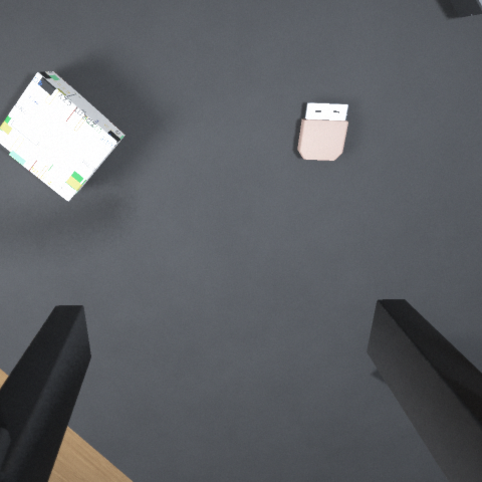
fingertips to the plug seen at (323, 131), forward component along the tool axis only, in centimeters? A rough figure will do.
Estimated 20 centimeters.
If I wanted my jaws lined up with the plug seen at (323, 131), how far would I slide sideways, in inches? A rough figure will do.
Approximately 3 inches right.
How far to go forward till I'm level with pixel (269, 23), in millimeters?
Roughly 209 millimeters ahead of the tips.
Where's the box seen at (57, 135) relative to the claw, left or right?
Left, no doubt.
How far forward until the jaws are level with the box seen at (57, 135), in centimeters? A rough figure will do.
The box seen at (57, 135): 19 centimeters.
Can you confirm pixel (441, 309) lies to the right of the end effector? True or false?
true
